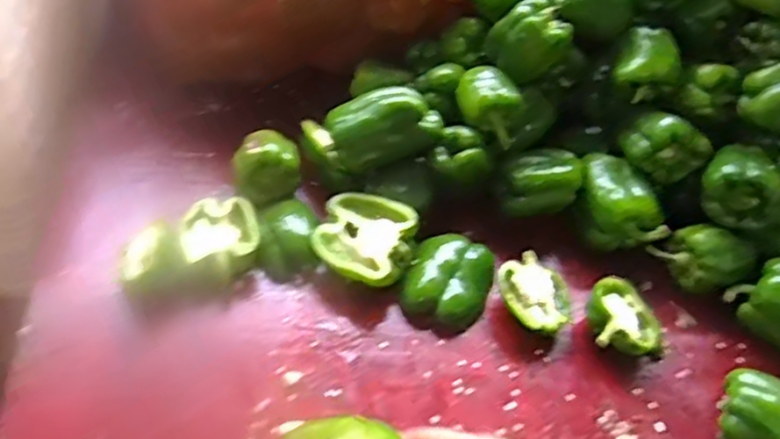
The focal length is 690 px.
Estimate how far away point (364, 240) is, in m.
0.636
